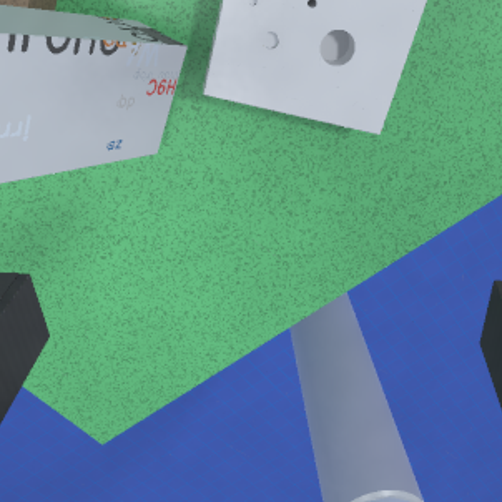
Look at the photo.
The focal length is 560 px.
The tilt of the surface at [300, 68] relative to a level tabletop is 0 degrees.
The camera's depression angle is 58 degrees.
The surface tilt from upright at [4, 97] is 37 degrees.
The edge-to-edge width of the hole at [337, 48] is 2 cm.
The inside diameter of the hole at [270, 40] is 1 cm.
